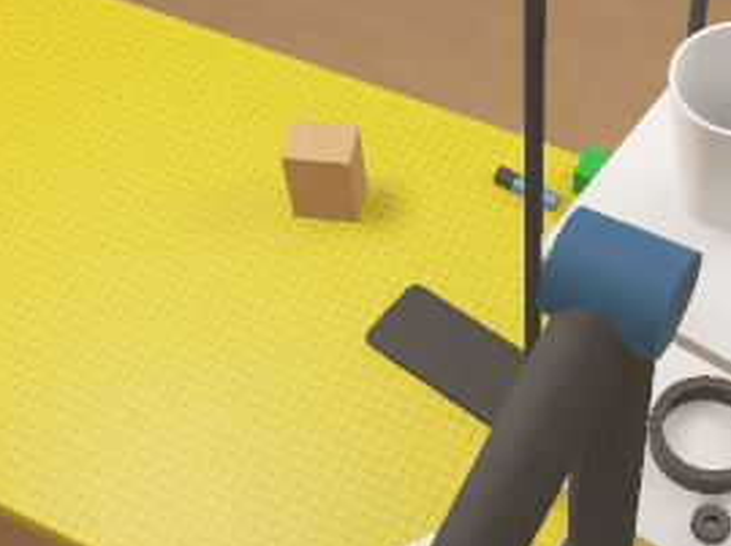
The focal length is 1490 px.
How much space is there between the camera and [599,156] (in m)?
1.384

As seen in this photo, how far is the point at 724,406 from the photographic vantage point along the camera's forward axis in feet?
4.105

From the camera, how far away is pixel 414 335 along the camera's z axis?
52.12 inches

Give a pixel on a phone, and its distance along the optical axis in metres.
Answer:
(449, 351), 1.312 metres

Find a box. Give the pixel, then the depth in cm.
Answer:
[324,169], 134.5 cm

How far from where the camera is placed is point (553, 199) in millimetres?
1381

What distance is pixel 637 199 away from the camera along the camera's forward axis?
3.250 ft

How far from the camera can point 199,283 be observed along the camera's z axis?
1.385 meters

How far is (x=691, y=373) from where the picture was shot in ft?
4.169

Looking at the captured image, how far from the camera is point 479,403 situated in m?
1.281
